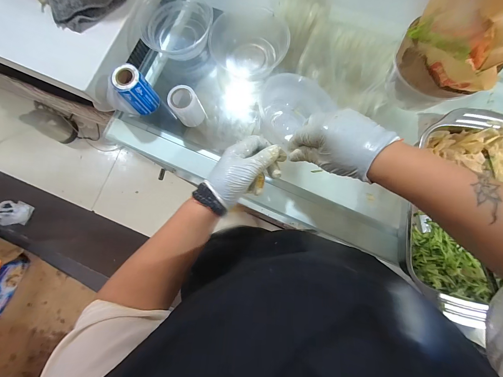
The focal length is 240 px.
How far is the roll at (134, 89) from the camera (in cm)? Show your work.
Edge pixels: (107, 96), (159, 96)
True size ≈ 9.1 cm
Size in the image = 159 − 107 = 52 px
Distance from the camera = focal length × true size / size in the image = 240 × 9.1 / 52 = 42.0 cm
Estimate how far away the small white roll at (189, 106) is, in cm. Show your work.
Edge pixels: (173, 87), (198, 126)
True size ≈ 8.1 cm
Size in the image = √((198 − 173)² + (126 − 87)²) = 46 px
Distance from the camera = focal length × true size / size in the image = 240 × 8.1 / 46 = 42.3 cm
